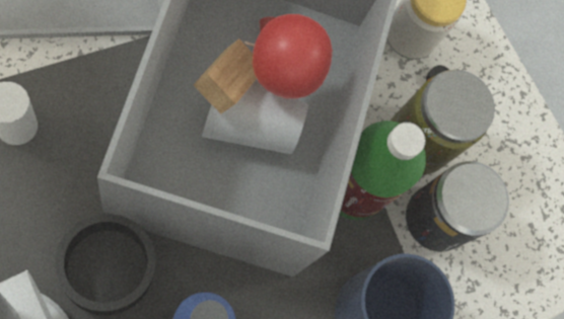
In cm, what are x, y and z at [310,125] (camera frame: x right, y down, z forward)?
(3.1, -3.7, 92.0)

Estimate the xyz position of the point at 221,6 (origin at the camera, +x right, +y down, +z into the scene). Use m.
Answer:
(-0.067, -0.169, 0.938)

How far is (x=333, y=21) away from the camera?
3.137 ft

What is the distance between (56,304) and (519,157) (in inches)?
20.52

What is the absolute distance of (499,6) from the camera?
6.564ft

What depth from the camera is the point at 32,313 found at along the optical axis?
0.674 meters

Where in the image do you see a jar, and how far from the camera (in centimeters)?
(448, 115), 80.5 centimeters

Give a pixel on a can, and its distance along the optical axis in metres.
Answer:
(457, 207), 0.809 metres

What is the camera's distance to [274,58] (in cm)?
77.5

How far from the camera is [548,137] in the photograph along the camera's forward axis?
3.174ft

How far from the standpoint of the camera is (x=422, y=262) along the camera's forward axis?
31.37 inches

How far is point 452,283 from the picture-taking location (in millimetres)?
903

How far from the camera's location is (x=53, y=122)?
0.877 metres
